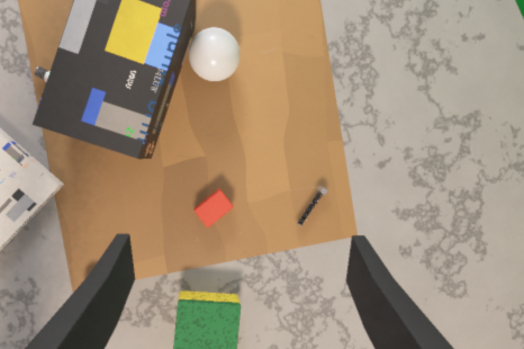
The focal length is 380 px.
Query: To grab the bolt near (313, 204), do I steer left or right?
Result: right
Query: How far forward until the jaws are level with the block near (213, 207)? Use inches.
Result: about 9.7 inches
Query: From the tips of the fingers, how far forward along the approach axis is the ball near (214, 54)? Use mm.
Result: about 272 millimeters
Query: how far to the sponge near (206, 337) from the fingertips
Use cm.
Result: about 30.5 centimeters
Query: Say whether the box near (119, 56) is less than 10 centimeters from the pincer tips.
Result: nope
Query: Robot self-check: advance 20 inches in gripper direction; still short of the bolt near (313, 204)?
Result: nope
